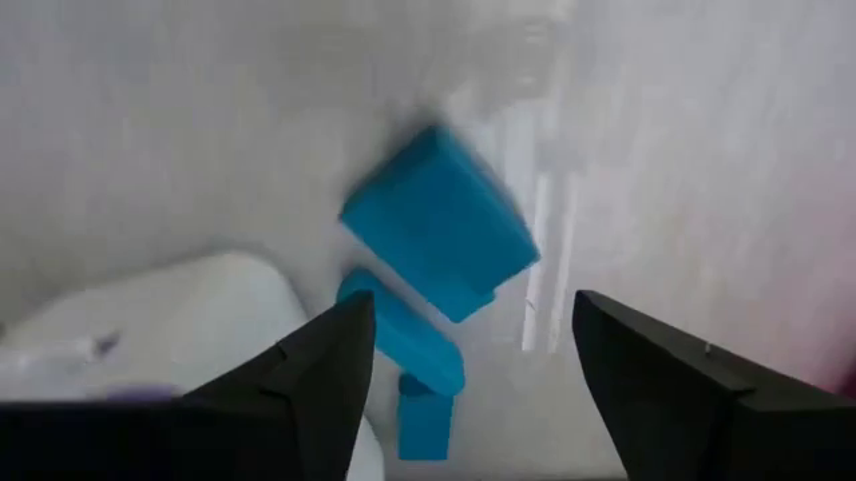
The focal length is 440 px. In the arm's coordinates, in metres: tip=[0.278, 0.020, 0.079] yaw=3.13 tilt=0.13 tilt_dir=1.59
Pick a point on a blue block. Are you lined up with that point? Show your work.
Blue block: pixel (442, 241)
Spot straight below the gripper: (457, 218)
Error right in the picture ≈ -0.005 m
Error up in the picture ≈ -0.012 m
Picture right, in the arm's axes = (cos(yaw), sin(yaw)) = (cos(3.13), sin(3.13)) = (-1.000, 0.012)
Picture up, in the arm's axes = (-sin(yaw), cos(yaw)) = (-0.012, -1.000)
Move = error right · picture right + error up · picture up = -0.005 · (-1.000, 0.012) + (-0.012) · (-0.012, -1.000) = (0.005, 0.012) m
Goal = tip + move = (0.278, 0.020) + (0.005, 0.012) = (0.283, 0.032) m
Distance to move = √(0.005² + 0.012²) = 0.013 m
Lined up (within 0.02 m)? 0.013 < 0.02, so yes
